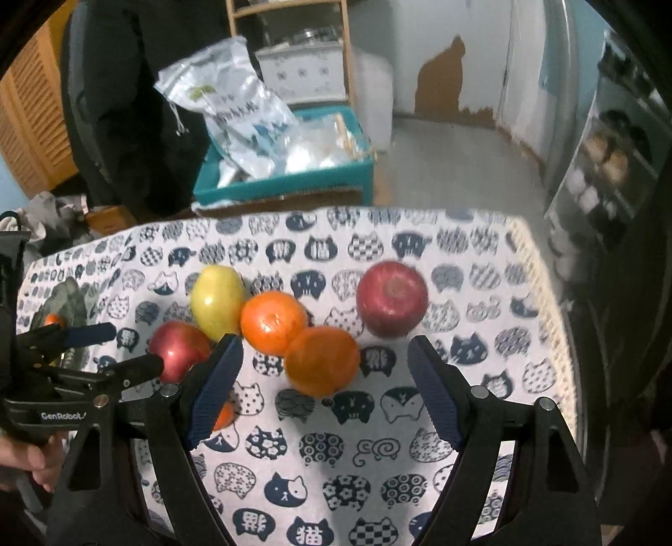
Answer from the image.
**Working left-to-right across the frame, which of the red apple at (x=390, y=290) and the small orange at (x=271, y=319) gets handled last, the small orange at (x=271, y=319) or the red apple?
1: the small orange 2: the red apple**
2

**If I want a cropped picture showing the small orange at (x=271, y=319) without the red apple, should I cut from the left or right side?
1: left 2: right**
2

